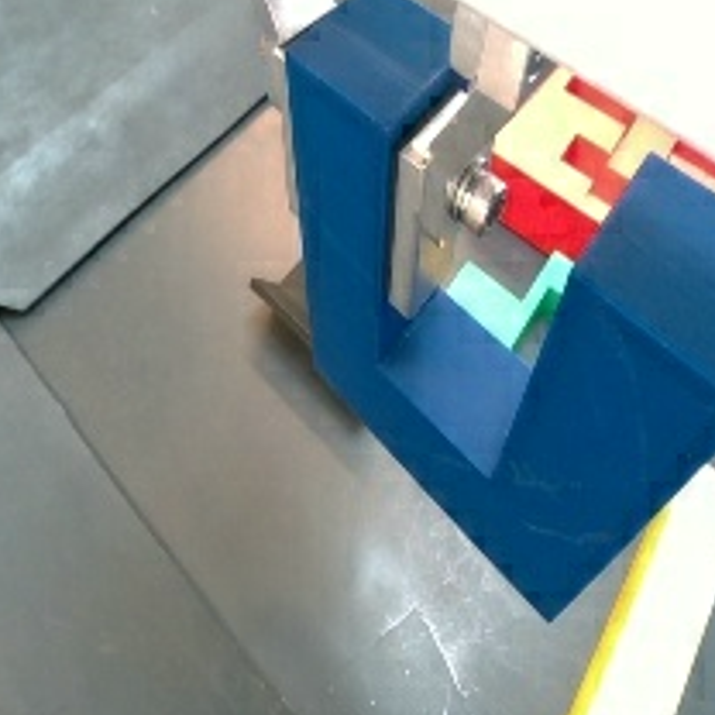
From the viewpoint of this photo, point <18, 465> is 341 millimeters away.
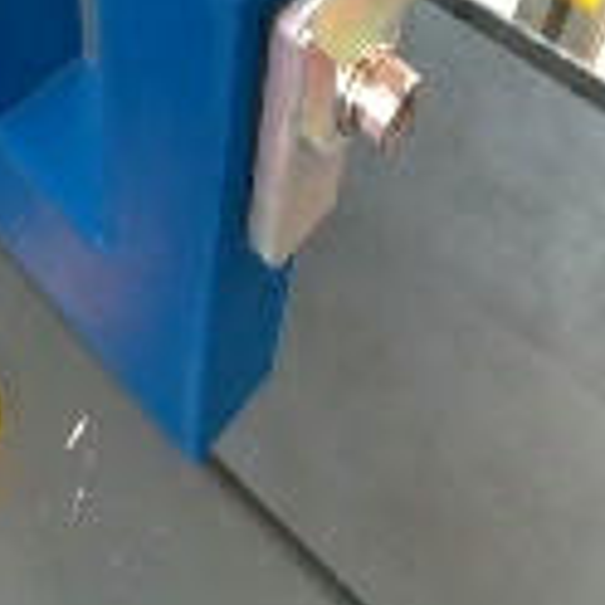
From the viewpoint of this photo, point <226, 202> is 135 millimeters away.
